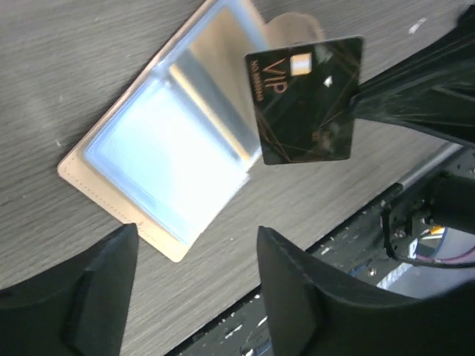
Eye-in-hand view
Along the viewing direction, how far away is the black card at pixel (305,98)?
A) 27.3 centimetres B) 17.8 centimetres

B)

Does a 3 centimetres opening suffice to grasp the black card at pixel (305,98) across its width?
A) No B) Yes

A)

